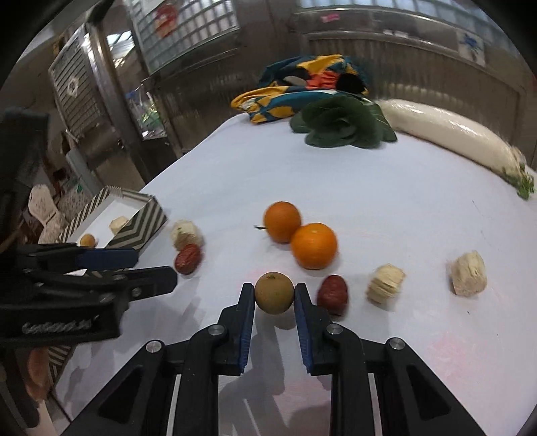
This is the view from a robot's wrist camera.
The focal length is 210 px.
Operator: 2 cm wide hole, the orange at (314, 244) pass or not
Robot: no
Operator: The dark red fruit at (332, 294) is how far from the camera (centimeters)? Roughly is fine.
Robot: 12 cm
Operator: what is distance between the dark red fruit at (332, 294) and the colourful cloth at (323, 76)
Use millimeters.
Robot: 478 mm
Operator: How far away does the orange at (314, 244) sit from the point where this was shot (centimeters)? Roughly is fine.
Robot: 14 cm
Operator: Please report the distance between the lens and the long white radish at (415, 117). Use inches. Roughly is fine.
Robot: 9 in
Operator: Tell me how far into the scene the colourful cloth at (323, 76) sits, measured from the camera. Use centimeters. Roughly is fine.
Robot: 36 cm
